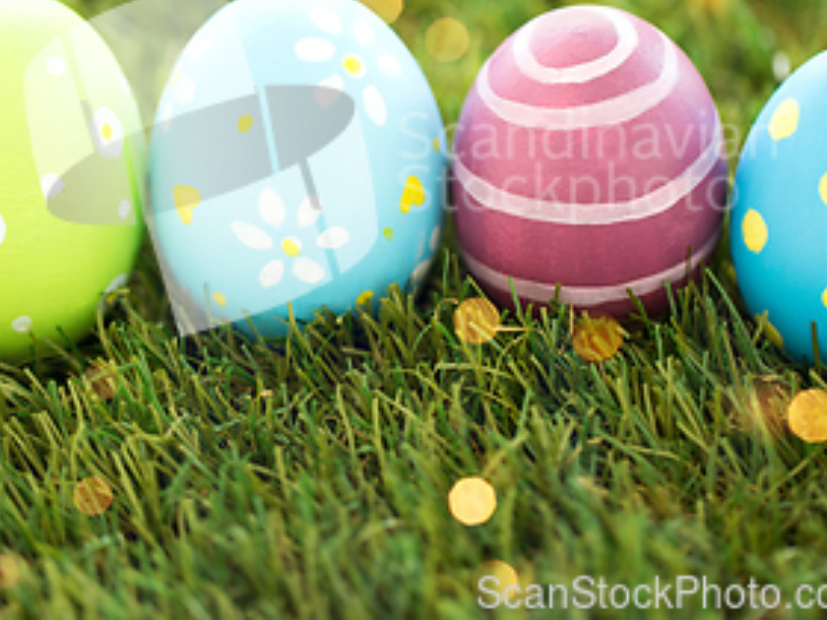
Q1. How wide is the red easter egg seen at <589, 163>, so I know how far to open the claw?
A1. about 0.041 meters

Q2. How far from the camera would you say the red easter egg seen at <589, 163> is?
A2. about 0.216 meters

